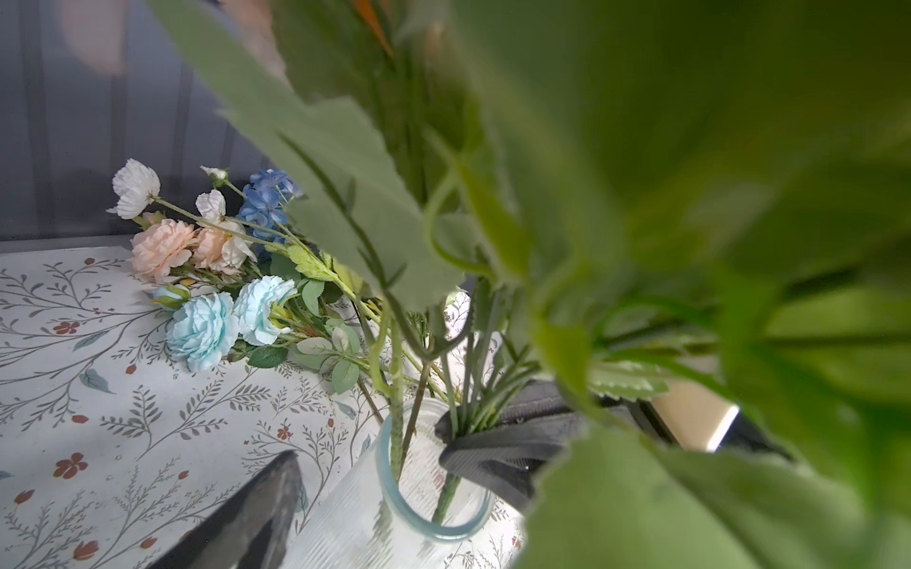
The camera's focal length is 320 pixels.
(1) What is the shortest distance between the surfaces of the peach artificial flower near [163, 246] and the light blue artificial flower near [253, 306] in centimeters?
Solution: About 8.4 centimetres
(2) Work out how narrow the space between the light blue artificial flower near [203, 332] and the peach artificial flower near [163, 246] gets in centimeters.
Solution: About 5.9 centimetres
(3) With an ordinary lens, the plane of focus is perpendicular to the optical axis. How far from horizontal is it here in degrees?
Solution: About 63 degrees
